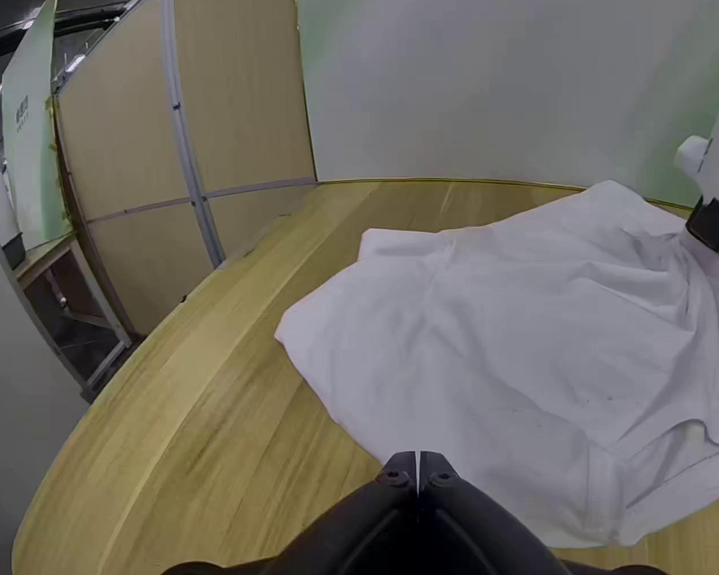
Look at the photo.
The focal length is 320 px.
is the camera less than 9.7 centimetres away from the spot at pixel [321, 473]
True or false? False.
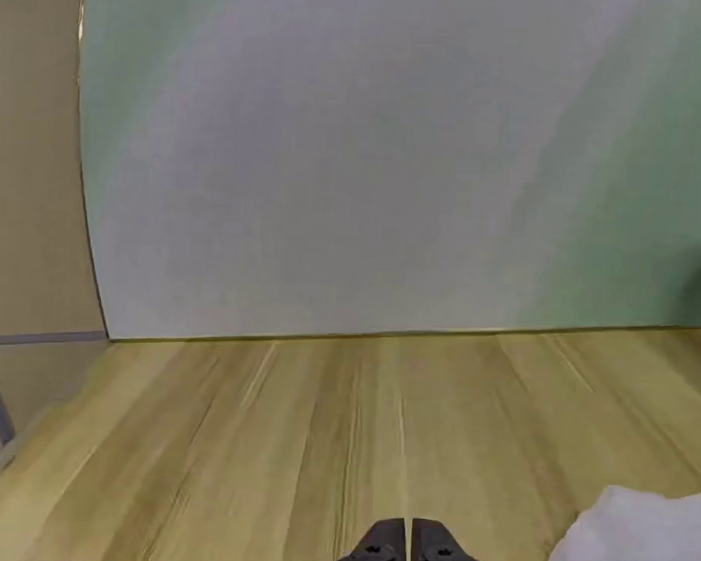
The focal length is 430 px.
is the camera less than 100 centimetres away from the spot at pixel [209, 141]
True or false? True.
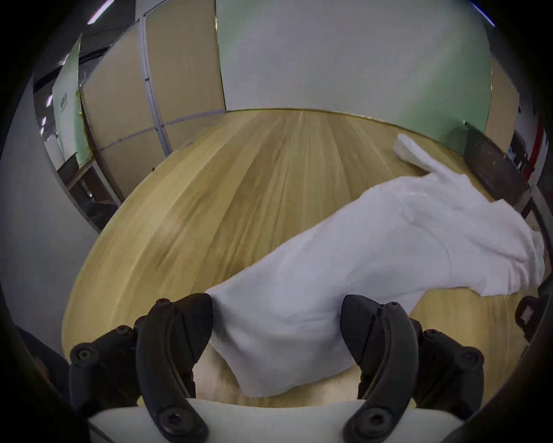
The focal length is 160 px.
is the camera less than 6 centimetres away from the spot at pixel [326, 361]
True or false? False.
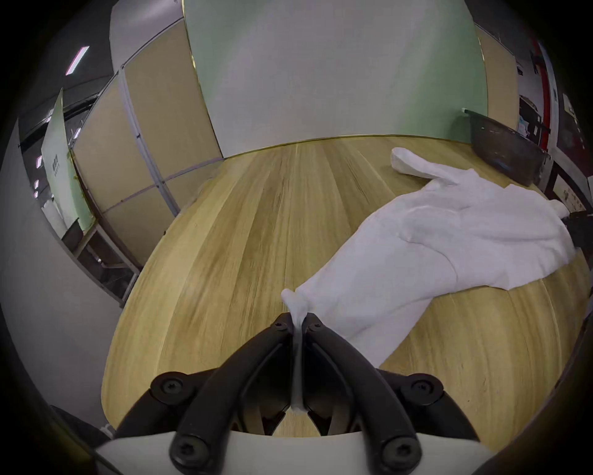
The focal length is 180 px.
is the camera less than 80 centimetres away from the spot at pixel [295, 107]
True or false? True.
